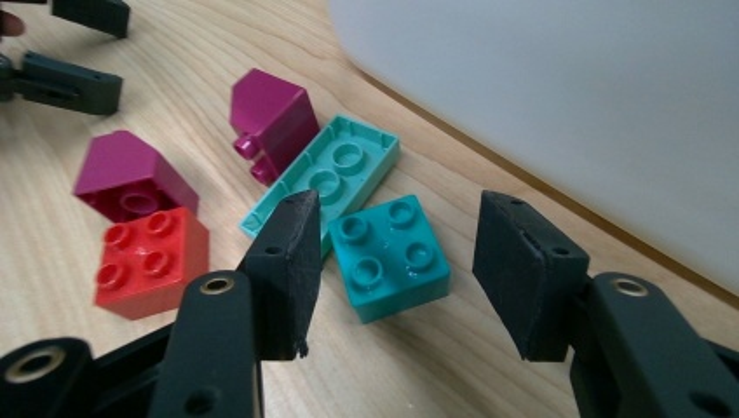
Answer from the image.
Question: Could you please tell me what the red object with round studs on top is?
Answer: It is a toy building brick.

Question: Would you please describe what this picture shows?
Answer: A robot gripper's dark jaws are positioned around one of several colourful toy building bricks on a light wooden surface, with a large whitish object behind them and part of another dark gripper at the top left.

Question: How far away from the viewer does the red brick at (152,256) sit (millimetres)?
Answer: About 128 millimeters

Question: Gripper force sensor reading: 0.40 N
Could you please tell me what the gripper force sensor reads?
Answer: The gripper force sensor reads 0.40 N.

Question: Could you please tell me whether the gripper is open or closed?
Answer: It is open.

Question: Is the teal square brick at (389,253) or the light teal plate at (337,171) the nearer one?
Answer: The teal square brick

